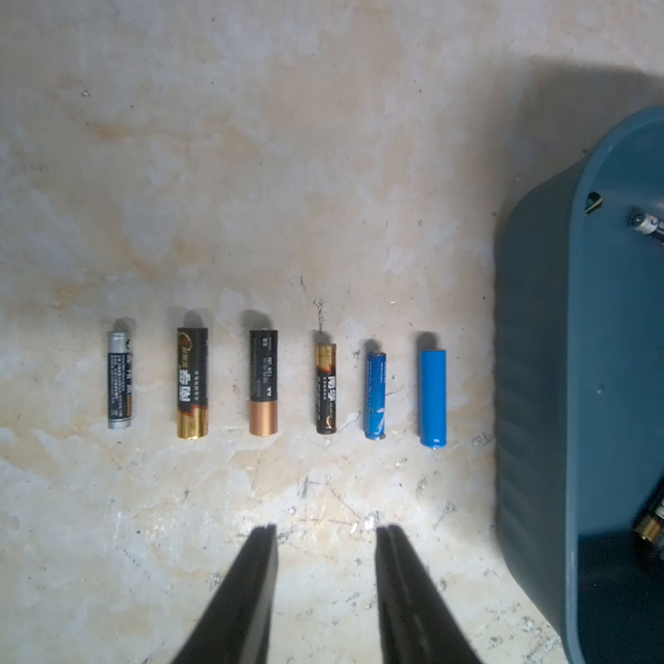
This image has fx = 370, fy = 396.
How far back from the lens is the dark battery seen at (192, 337), in mm? -> 170
what's the in-plane offset to the dark battery seen at (192, 337) from the tool tip's line
(Unit: mm) -> 66 to the left and 10 up
